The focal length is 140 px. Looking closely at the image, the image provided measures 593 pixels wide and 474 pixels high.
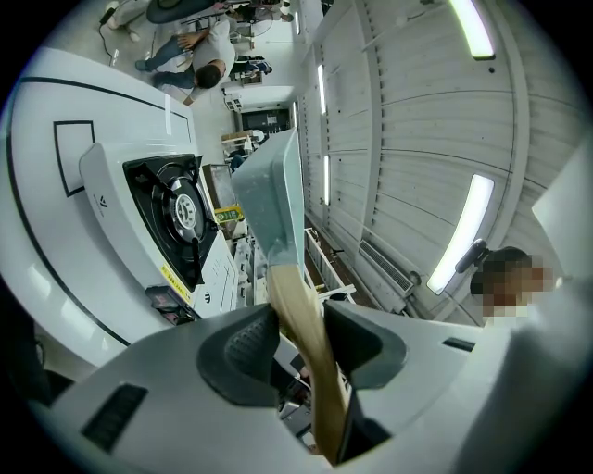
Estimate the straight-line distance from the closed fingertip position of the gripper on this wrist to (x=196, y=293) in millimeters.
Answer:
226

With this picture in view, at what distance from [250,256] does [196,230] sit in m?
2.538

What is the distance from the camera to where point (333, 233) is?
440.6 centimetres

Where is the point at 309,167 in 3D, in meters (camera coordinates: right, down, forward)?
(0.381, -2.635, 5.050)

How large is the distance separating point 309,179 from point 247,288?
449.2cm

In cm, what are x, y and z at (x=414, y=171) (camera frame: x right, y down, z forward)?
(157.7, -87.2, 148.9)

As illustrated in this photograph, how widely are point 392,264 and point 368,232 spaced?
2.841ft

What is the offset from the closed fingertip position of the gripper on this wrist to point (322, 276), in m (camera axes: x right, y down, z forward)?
(0.494, 0.814, 2.746)

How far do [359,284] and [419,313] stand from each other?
1253 mm

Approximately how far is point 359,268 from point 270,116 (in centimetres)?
601.7

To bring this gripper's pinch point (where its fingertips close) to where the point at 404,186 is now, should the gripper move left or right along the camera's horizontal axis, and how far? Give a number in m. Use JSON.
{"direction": "right", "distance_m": 1.550}

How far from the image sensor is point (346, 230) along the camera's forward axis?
359.1cm

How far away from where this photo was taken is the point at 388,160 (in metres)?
1.861

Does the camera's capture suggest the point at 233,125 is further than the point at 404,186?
Yes

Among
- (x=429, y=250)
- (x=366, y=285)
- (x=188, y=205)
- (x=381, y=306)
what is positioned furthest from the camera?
(x=366, y=285)

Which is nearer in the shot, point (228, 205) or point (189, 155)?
point (189, 155)

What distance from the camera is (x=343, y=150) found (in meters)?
2.995

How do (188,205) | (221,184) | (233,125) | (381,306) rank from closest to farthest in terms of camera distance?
(188,205)
(221,184)
(381,306)
(233,125)

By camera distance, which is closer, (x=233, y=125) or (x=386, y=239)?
(x=386, y=239)

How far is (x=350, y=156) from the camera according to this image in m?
2.798

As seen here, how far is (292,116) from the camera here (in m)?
4.386

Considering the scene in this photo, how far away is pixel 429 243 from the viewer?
148.3 centimetres

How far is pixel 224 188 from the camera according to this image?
117.7cm

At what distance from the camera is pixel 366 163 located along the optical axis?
2399mm

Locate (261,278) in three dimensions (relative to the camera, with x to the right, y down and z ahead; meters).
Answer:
(-0.602, 0.693, 2.157)

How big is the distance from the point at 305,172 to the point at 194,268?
564.1cm

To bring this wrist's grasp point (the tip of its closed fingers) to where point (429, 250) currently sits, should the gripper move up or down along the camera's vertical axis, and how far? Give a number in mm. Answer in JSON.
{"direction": "down", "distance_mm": 153}
